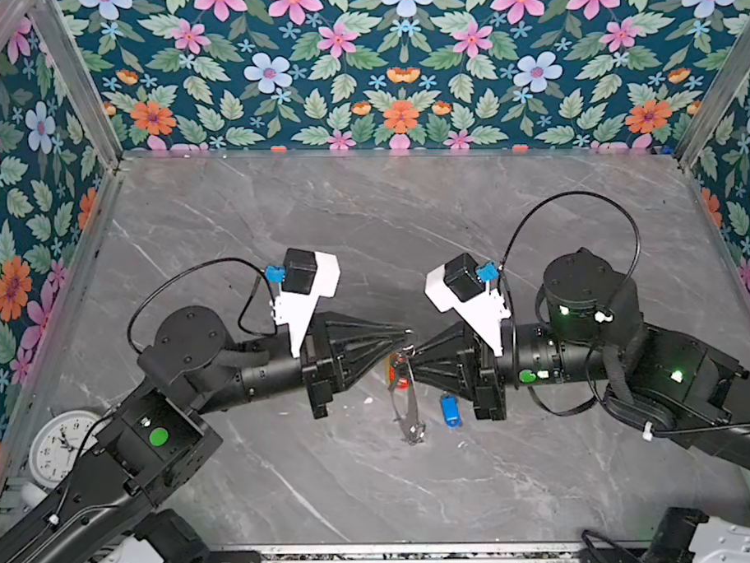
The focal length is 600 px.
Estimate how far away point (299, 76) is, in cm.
112.6
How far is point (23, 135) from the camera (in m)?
0.98
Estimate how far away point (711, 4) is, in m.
1.02
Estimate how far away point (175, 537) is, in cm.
66.9
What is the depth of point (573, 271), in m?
0.51
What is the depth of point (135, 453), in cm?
50.4
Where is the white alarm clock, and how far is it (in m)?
(64, 438), 0.836 m
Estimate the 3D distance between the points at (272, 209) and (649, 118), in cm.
76.9
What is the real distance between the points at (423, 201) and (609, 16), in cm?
45.8
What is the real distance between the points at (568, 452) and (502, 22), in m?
0.70
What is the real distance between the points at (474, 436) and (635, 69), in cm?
72.6
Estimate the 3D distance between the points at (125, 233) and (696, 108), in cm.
112.4
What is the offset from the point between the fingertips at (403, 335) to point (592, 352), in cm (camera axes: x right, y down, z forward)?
15.5, -0.1, -7.5
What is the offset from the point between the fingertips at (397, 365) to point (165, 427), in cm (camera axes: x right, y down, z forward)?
-20.4, 3.2, -8.3
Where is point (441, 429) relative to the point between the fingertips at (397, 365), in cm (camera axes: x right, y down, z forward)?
7.7, 16.6, 28.1
